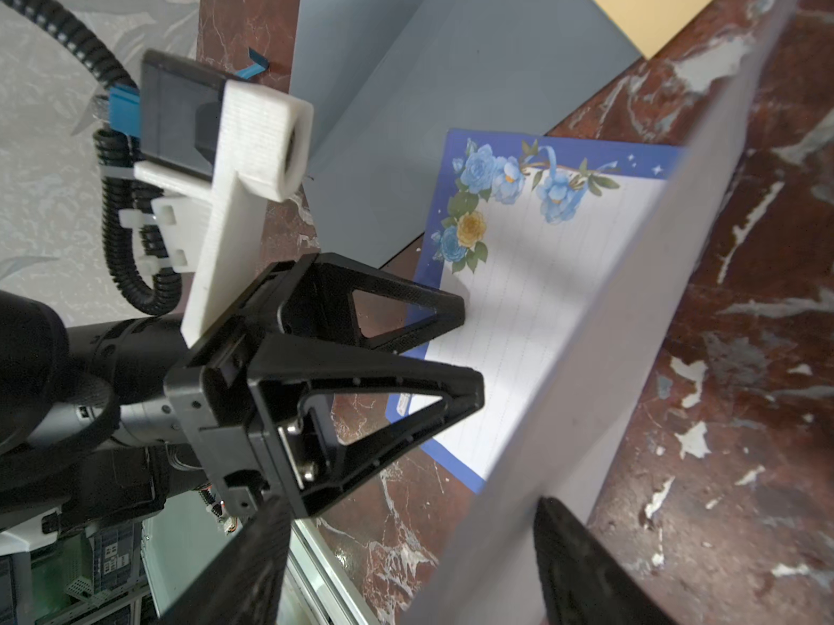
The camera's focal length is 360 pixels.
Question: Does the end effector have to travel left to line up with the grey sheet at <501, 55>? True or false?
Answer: false

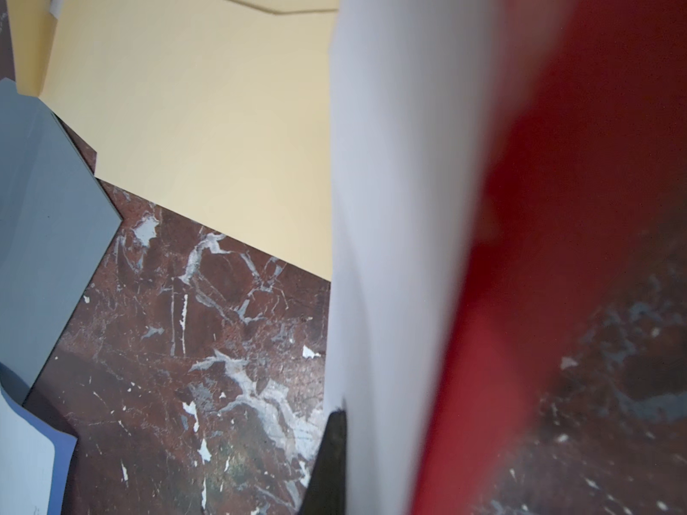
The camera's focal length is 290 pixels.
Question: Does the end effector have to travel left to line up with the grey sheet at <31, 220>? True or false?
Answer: true

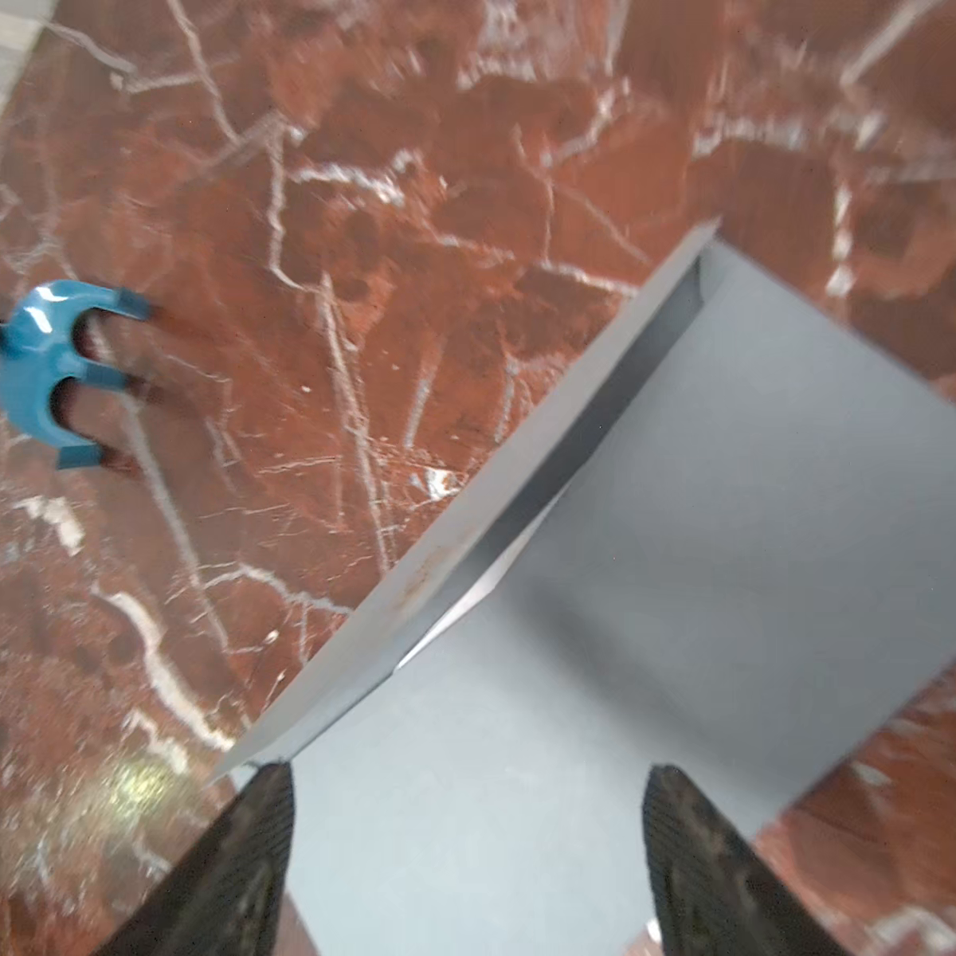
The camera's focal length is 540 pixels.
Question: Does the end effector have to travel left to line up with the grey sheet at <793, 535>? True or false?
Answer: false

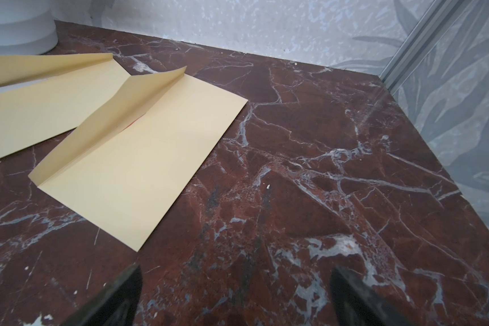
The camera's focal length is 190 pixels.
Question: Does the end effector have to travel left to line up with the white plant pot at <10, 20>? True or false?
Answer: true

